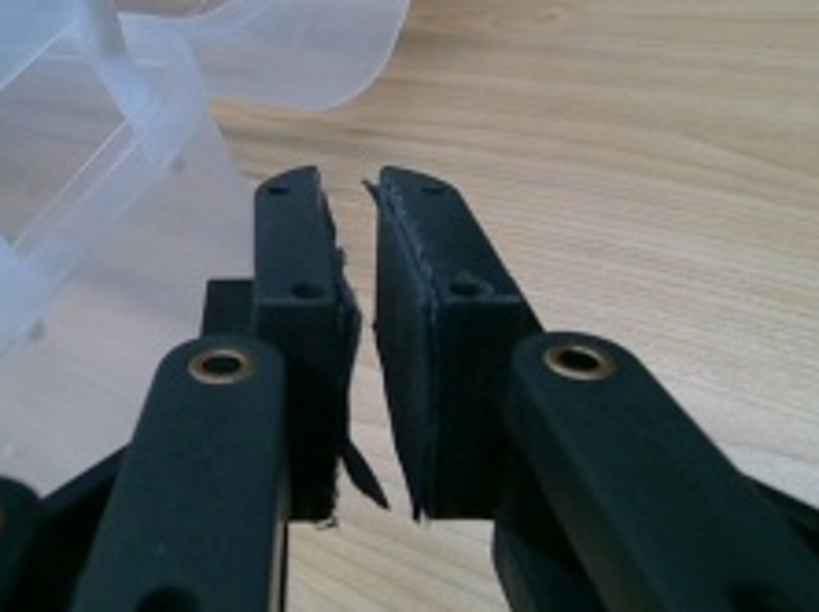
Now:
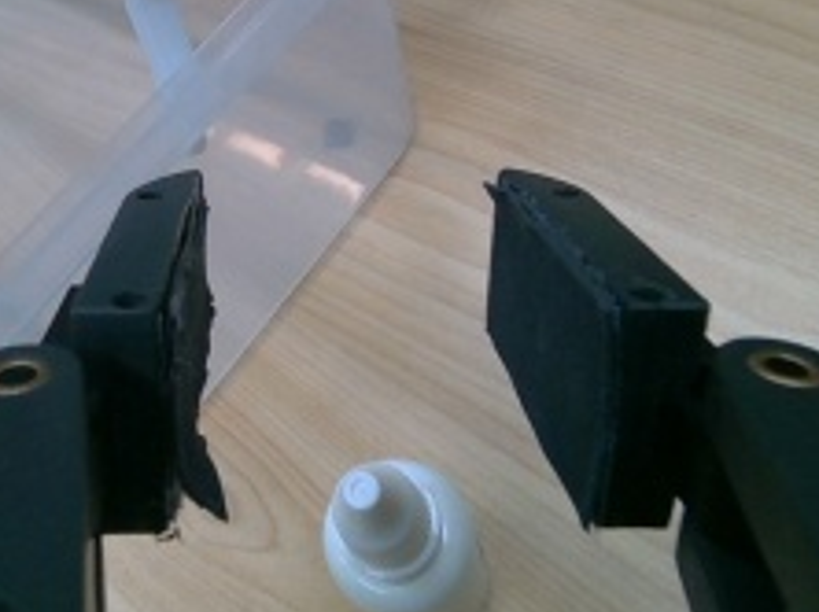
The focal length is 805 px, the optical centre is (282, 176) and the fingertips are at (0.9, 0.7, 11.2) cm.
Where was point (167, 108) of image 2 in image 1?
out of view
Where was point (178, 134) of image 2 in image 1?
[6, 325]
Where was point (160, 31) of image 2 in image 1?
out of view
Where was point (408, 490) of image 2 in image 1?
out of view
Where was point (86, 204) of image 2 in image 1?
out of view
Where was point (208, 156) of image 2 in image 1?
[52, 339]
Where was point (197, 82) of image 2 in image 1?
[17, 275]
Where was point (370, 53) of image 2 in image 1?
[219, 222]
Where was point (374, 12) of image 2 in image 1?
[218, 186]
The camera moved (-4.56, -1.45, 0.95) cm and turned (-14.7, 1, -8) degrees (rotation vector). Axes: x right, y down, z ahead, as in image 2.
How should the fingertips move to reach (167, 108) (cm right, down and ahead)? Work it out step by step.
Same point in image 1: out of view, so can't triangulate
Depth by eye ≈ 17.3 cm
Right of the camera = (x − centre x) × depth / focal length = (167 − 282) × 17.3 / 805 = -2.5 cm
Down from the camera = (y − centre y) × depth / focal length = (108 − 176) × 17.3 / 805 = -1.5 cm
From the fingertips = (right, down, depth) − fingertips = (-2.5, -1.5, 17.3) − (0.9, 0.7, 11.2) = (-3.4, -2.2, 6.1) cm
Would the fingertips close on that exact spot? no
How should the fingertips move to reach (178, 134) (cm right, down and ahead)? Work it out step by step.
Same point in image 1: (6, 325)
Lens distortion: small
With the camera's turn undone = (6, 325) rotated by (14.7, -1, 8) degrees = (-11, 77)
Parallax in x = -11 − 178 = -189 px
Pixels from centre = -11 − 282 = -293 px
Depth = (focal length × move right − pixels from centre × move ahead) / parallax = (805 × (-4.56) − (-293) × 0.95) / (-189) = (-3670.8 − (-278.35)) / (-189) = -3392.45 / (-189) = 17.9 cm
Right of the camera = (x − centre x) × depth / focal length = (178 − 282) × 17.9 / 805 = -2.3 cm
Down from the camera = (y − centre y) × depth / focal length = (134 − 176) × 17.9 / 805 = -0.9 cm
From the fingertips = (right, down, depth) − fingertips = (-2.3, -0.9, 17.9) − (0.9, 0.7, 11.2) = (-3.2, -1.6, 6.7) cm
Would the fingertips close on that exact spot? no
